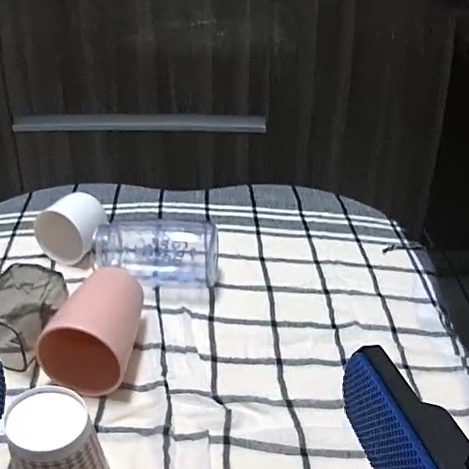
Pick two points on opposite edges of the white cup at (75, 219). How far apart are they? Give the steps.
True size ≈ 8.4 cm
Edges: (44, 251), (96, 199)
Size in the image = sqrt((96 - 44)^2 + (251 - 199)^2) = 74 px
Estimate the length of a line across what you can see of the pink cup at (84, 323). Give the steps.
True size ≈ 6.4 cm
Edges: (58, 311), (133, 346)
Size in the image = sqrt((133 - 58)^2 + (346 - 311)^2) = 83 px
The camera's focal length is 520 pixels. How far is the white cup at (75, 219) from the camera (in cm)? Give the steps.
Depth = focal length * true size / size in the image = 520 * 8.4 / 74 = 59.0 cm
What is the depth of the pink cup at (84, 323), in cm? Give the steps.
Depth = focal length * true size / size in the image = 520 * 6.4 / 83 = 40.1 cm
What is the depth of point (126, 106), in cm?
113.8
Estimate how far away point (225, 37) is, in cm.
103.5
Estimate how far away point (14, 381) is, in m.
0.423
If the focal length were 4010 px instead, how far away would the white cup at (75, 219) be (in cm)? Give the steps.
Depth = focal length * true size / size in the image = 4010 * 8.4 / 74 = 455.2 cm
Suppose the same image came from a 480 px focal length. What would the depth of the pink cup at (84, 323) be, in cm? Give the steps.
Depth = focal length * true size / size in the image = 480 * 6.4 / 83 = 37.0 cm
